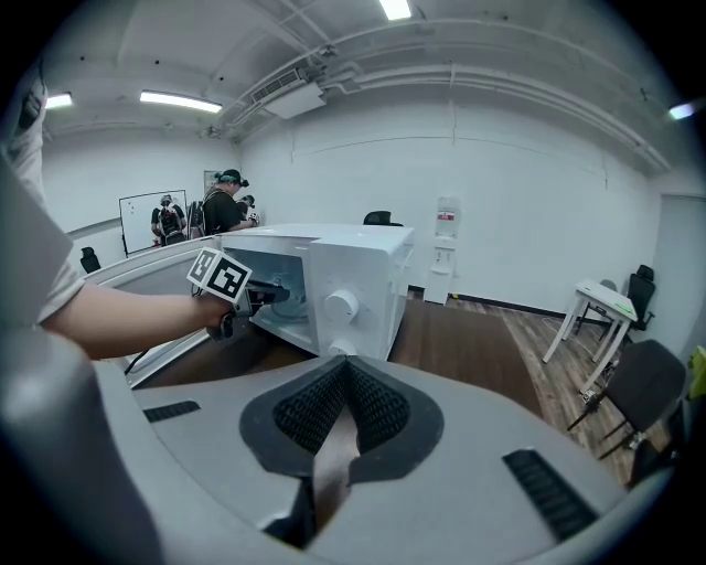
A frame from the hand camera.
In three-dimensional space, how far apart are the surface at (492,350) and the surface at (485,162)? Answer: ~2393 mm
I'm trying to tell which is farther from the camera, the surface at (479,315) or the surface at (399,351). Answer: The surface at (479,315)
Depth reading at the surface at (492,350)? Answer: ~324 mm
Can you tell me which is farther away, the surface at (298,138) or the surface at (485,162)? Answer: The surface at (298,138)
